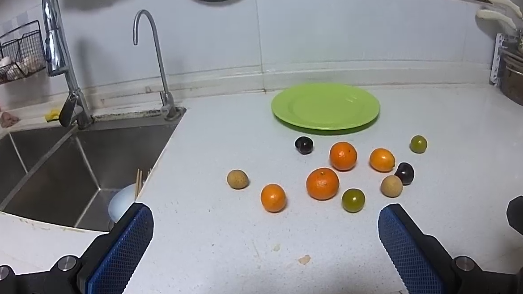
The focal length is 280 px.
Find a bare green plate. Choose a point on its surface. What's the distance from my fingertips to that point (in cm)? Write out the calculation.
Where the fingertips would meet: pixel (265, 199), depth ≈ 13.1 cm
Bare green plate: pixel (325, 108), depth ≈ 55.3 cm
Ahead = object depth - fingertip depth = 55.3 - 13.1 = 42.2 cm
Right of the fingertips ≈ 12.3 cm
Down from the fingertips ≈ -7.4 cm
Total distance = √(ahead² + right² + down²) = √(42.2² + 12.3² + (-7.4)²) = 44.6 cm
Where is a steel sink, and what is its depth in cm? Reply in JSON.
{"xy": [59, 168], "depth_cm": 54.0}
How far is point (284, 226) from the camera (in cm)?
29.9
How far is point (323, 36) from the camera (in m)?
0.626
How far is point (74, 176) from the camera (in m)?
0.590
